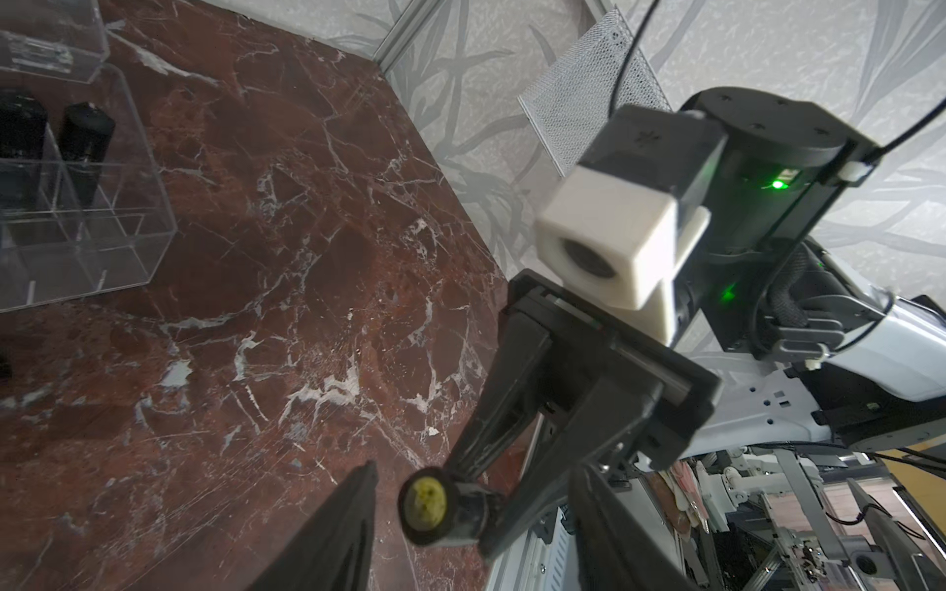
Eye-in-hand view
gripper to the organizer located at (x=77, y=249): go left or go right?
left
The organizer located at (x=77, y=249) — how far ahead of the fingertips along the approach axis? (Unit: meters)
0.151m
